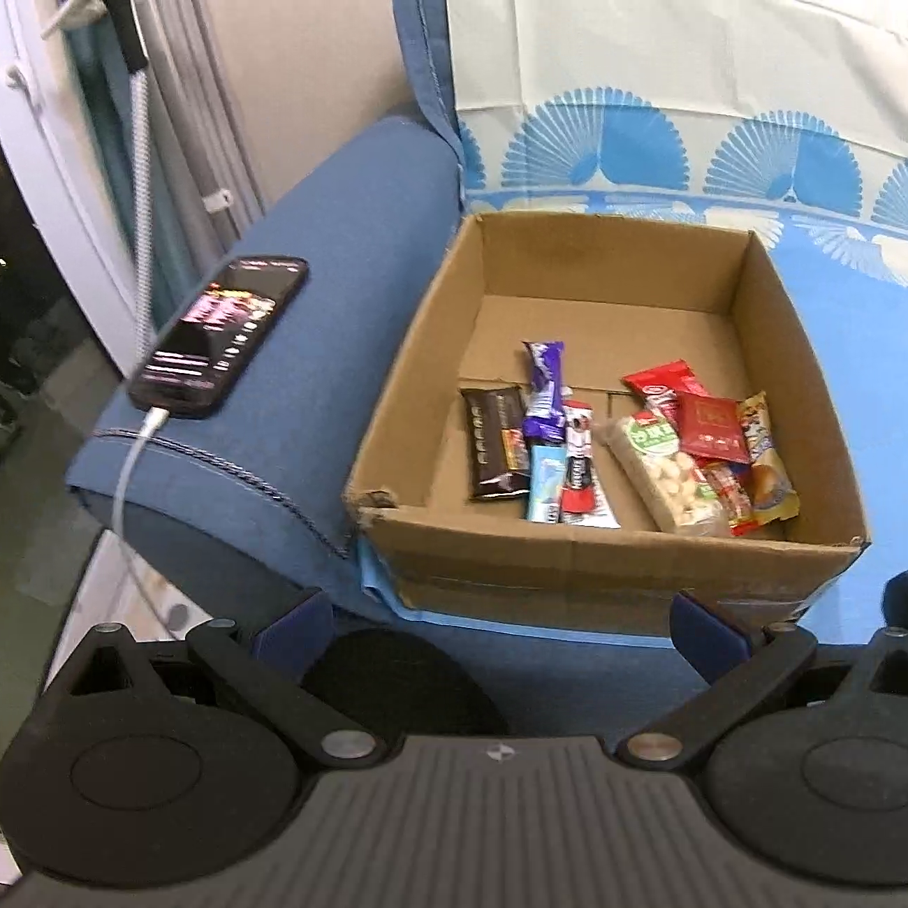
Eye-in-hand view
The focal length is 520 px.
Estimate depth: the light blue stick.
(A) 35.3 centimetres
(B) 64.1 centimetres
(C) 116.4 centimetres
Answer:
A
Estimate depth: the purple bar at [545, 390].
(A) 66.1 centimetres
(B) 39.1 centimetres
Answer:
B
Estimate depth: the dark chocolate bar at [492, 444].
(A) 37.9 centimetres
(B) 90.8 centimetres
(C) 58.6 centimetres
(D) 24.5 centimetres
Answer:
A
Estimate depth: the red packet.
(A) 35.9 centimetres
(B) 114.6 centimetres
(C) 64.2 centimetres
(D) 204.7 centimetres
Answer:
A
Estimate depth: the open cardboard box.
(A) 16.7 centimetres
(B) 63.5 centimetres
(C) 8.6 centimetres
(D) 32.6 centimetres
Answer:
D
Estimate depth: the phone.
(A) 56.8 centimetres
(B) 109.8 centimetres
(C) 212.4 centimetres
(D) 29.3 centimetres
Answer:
D
